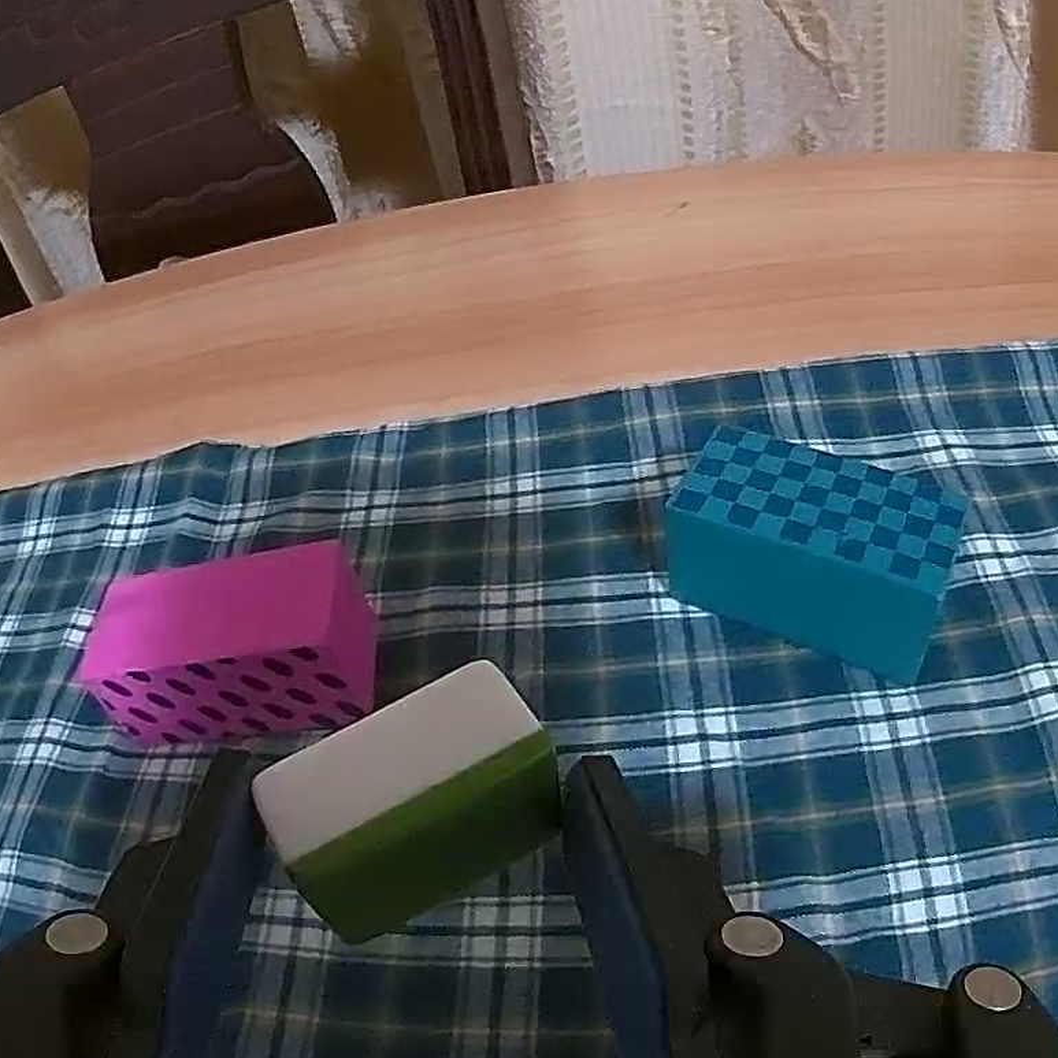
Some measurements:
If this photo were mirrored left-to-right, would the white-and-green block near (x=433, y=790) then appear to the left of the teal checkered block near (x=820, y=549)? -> No.
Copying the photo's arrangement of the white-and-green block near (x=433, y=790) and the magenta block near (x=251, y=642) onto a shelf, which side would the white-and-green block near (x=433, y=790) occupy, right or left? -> Right.
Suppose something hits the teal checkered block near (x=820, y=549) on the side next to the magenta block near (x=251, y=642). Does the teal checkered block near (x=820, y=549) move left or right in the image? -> Right.
